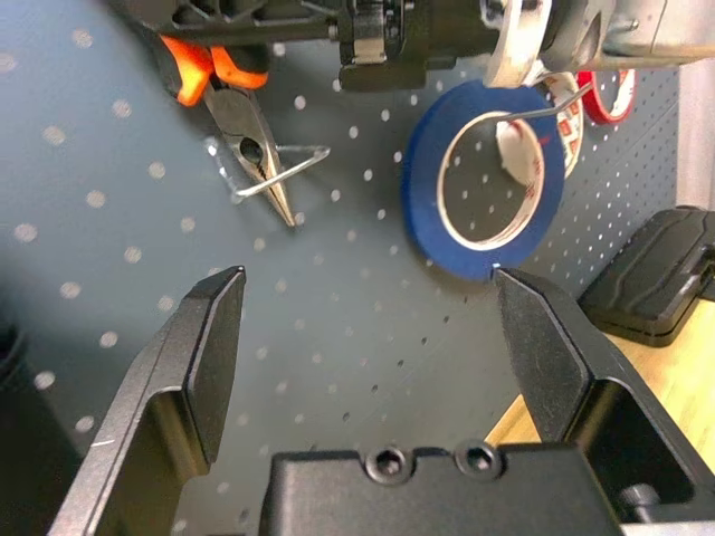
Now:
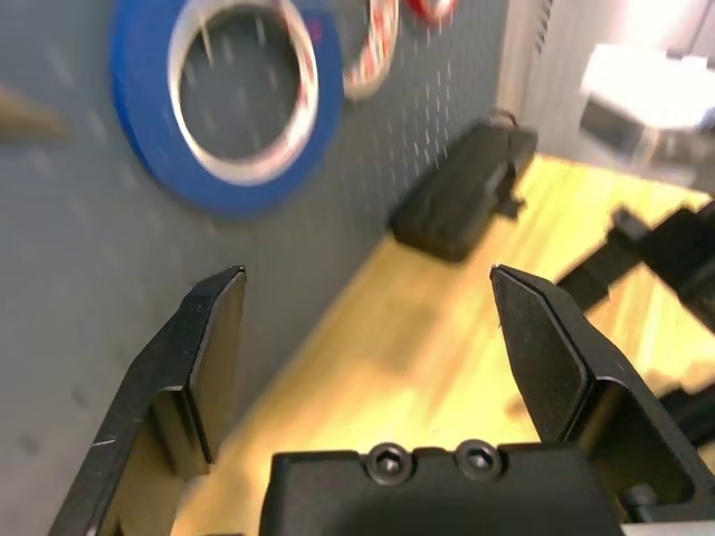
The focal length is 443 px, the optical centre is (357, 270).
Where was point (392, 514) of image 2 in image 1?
on the gripper
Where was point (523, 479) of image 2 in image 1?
on the gripper
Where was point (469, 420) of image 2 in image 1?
hidden
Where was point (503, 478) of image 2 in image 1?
on the gripper
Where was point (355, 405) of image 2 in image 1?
hidden
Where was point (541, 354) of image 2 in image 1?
on the gripper
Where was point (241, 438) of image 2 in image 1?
hidden
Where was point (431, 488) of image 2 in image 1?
on the gripper
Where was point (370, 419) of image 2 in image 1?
hidden
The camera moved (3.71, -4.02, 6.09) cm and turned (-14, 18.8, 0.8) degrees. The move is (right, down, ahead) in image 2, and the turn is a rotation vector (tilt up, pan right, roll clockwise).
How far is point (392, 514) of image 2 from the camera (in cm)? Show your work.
In image 1: it moves with the camera, so can't triangulate
Depth by eye: about 5.7 cm
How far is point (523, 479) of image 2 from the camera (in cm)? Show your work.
In image 1: it moves with the camera, so can't triangulate
Depth by eye: about 6.1 cm
